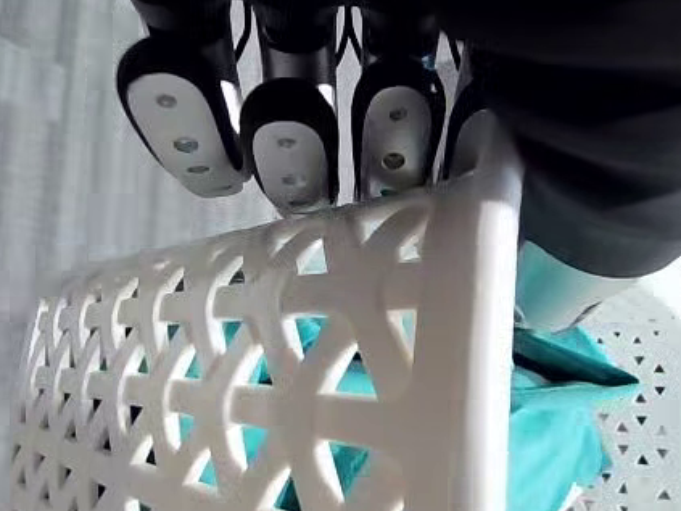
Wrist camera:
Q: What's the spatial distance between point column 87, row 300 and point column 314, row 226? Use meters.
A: 0.094 meters
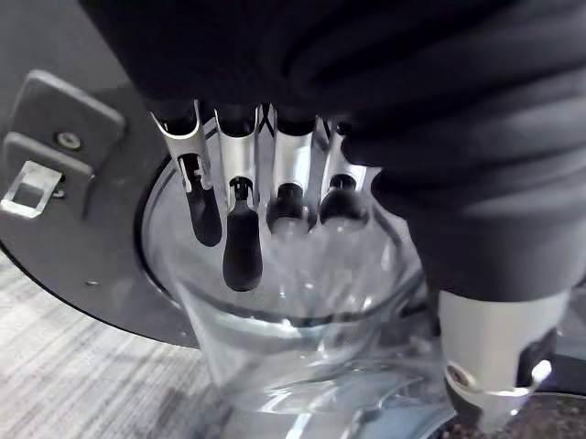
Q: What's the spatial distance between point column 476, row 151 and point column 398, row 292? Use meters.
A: 0.218 meters
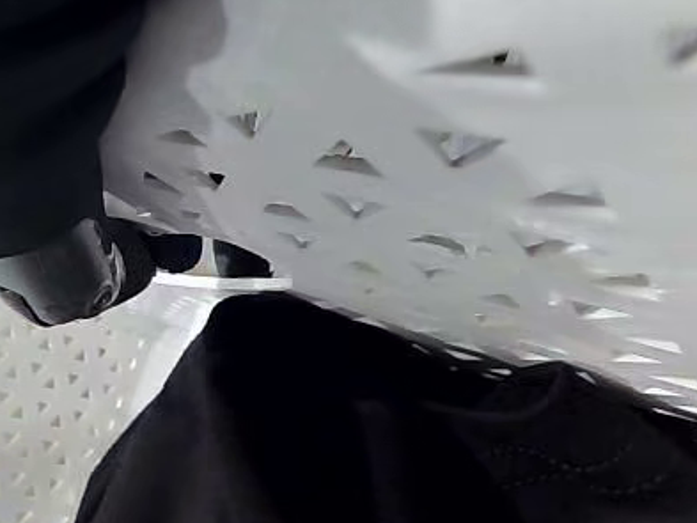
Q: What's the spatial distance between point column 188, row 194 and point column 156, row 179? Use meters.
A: 0.007 meters
